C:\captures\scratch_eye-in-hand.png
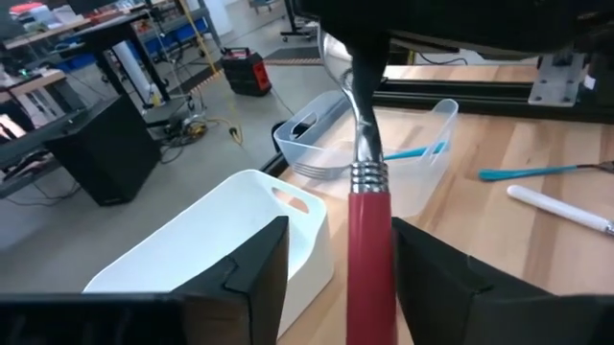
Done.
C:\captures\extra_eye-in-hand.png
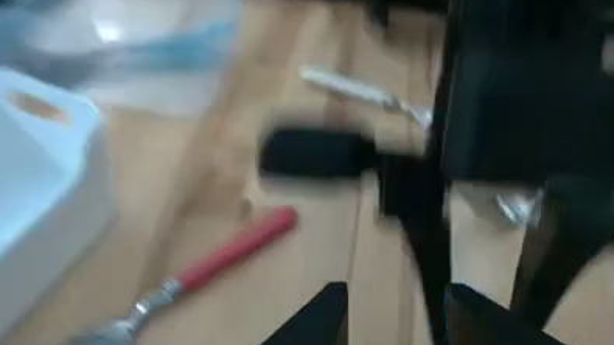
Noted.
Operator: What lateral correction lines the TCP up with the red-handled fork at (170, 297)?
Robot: Left: 124 millimetres
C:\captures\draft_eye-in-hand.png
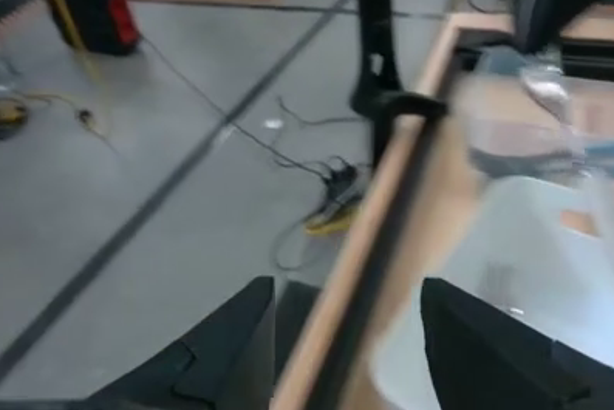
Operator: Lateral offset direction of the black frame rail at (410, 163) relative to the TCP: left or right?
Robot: Right
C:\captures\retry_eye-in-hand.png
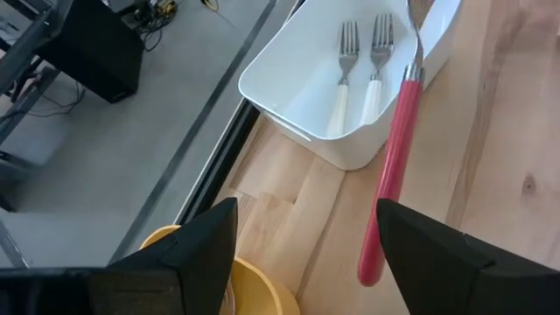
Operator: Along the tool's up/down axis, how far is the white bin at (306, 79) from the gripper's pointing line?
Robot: Up: 30 millimetres
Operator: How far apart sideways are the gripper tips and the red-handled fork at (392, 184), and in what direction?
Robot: Right: 41 millimetres
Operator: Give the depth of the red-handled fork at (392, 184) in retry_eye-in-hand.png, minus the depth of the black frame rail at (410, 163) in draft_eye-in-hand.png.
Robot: -343 millimetres
